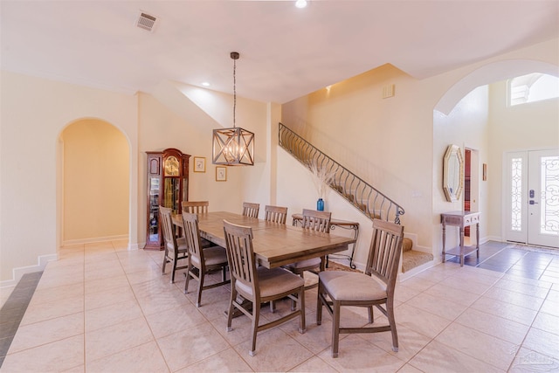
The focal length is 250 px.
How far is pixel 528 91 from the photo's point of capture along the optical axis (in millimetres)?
5707

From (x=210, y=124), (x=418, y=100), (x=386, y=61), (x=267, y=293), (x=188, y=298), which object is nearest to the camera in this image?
(x=267, y=293)

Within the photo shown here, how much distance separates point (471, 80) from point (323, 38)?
2.58 meters

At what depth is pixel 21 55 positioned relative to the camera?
139 inches

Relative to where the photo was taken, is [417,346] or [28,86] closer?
[417,346]

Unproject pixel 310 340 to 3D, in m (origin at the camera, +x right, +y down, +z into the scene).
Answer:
(0.28, 1.36, 2.24)

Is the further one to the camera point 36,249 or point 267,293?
point 36,249

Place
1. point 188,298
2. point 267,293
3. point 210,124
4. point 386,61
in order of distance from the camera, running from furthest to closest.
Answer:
point 210,124 > point 386,61 > point 188,298 > point 267,293

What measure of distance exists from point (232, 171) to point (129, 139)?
2.31 m

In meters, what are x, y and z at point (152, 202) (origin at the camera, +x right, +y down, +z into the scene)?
(-2.54, 0.31, 5.06)

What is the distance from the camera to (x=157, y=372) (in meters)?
1.86

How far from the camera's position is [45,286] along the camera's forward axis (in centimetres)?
330

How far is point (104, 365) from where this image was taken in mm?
1926

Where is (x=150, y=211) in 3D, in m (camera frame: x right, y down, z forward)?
(-2.57, 0.50, 5.04)

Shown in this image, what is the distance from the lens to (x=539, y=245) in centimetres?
555

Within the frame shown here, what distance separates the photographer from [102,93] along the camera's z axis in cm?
471

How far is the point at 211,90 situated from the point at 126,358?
4385 millimetres

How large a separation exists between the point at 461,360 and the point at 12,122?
643 cm

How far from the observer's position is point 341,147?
19.1 ft

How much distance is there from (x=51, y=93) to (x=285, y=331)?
5.23m

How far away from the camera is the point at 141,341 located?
2.21m

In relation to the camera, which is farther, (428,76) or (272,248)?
(428,76)

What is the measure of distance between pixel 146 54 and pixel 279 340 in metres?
3.95
